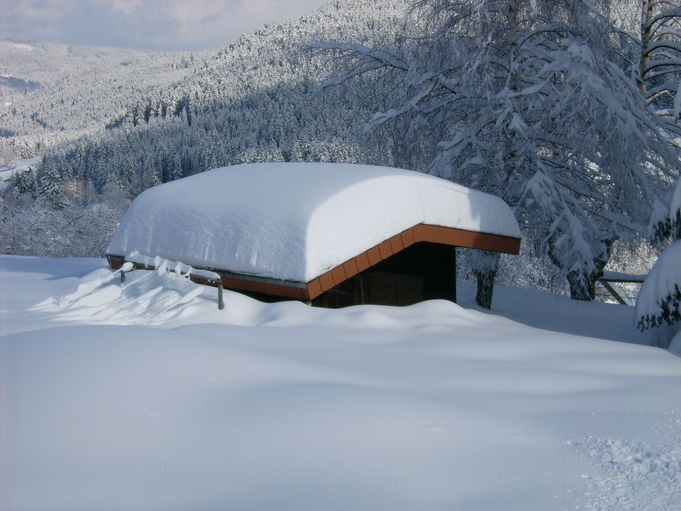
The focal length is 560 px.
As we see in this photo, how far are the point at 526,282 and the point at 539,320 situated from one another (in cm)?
2286

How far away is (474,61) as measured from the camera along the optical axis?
10070mm

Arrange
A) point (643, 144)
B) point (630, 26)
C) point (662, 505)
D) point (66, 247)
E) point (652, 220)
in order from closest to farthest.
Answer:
1. point (662, 505)
2. point (652, 220)
3. point (643, 144)
4. point (630, 26)
5. point (66, 247)

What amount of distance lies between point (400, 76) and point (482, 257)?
4.29 meters

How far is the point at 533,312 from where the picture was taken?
1182 cm

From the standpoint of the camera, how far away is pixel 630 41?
14375 millimetres

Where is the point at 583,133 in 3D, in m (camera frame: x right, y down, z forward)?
(4.37, -2.19, 10.12)

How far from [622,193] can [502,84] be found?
127 inches

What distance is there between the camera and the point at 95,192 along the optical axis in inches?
3014

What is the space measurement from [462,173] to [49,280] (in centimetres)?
797

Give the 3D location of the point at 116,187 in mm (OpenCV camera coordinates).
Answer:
(-28402, -8603, 71438)

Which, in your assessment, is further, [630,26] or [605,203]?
[630,26]

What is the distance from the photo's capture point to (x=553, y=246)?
35.6ft

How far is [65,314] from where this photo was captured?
693cm

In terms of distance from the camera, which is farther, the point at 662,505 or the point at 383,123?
the point at 383,123

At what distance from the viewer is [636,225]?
10.7 m

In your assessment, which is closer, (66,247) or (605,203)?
(605,203)

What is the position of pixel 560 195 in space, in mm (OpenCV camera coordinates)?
(3912, -1061, 10023)

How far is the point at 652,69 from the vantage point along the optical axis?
14.6 metres

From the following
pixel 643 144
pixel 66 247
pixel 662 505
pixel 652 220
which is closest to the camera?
pixel 662 505

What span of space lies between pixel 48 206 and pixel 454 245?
43.8 metres

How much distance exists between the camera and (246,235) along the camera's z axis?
789cm

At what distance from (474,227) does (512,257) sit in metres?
17.8
